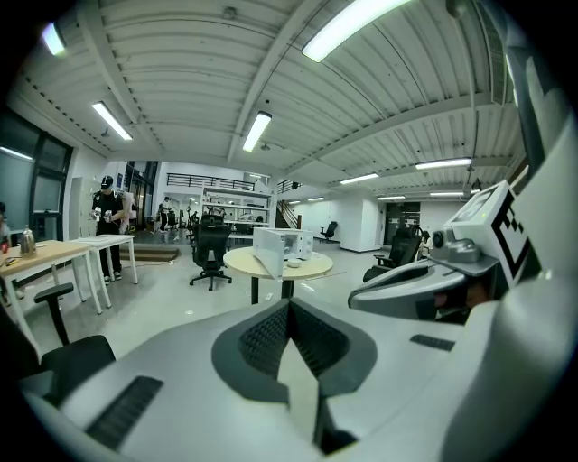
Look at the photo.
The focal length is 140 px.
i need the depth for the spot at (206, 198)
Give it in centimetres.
315.7 centimetres.

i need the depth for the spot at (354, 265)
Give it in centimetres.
370.4 centimetres.

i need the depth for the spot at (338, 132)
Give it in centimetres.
226.9 centimetres.

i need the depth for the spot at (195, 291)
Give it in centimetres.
168.7 centimetres.

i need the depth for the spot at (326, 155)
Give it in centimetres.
299.6 centimetres.

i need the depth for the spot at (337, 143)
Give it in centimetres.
259.1 centimetres.

